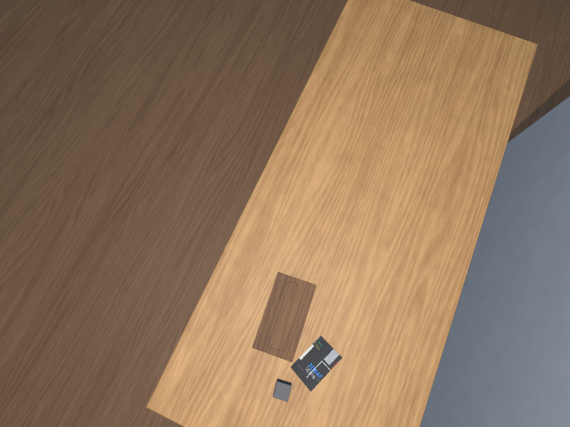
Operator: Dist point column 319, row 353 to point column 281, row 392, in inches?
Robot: 4.1 in
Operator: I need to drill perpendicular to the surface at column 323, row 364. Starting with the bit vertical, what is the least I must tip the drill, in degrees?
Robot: 26°
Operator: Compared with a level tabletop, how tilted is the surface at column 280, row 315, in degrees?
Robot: 0°
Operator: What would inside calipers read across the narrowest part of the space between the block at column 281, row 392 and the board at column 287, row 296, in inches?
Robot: 1.5 in
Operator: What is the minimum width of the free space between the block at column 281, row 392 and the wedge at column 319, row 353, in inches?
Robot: 0.7 in
